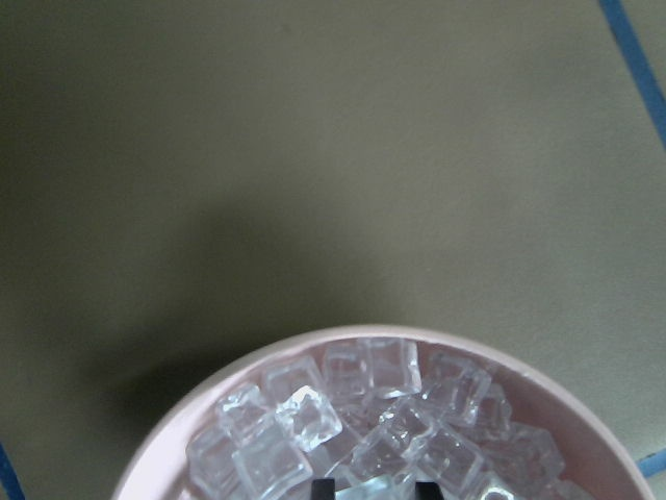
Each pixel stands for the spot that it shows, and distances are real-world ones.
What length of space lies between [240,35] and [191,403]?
7.41 inches

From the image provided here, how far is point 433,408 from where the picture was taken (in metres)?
0.201

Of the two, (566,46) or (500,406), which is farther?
(566,46)

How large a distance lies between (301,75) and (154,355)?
17.0cm

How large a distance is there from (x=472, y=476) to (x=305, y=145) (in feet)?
0.577

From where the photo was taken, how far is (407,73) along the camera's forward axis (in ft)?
0.829

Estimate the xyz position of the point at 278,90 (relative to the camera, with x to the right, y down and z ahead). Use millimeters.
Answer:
(-30, -84, 256)

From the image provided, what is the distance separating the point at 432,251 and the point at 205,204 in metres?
0.124

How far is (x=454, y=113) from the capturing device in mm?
252

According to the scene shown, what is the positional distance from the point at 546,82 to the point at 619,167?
0.190 ft

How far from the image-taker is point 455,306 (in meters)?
0.255

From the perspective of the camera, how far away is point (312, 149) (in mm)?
256

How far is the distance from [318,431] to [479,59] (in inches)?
7.84

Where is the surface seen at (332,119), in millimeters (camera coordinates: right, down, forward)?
(-1, -68, 255)

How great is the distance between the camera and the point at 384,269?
0.256 m

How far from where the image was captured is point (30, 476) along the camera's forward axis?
268mm

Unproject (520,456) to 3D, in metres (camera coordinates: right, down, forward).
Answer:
(0.079, 0.089, 0.205)

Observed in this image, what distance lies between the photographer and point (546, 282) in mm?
253

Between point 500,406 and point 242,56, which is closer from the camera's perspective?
point 500,406

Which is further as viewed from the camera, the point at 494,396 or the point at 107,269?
the point at 107,269

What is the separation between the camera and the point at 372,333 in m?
0.170
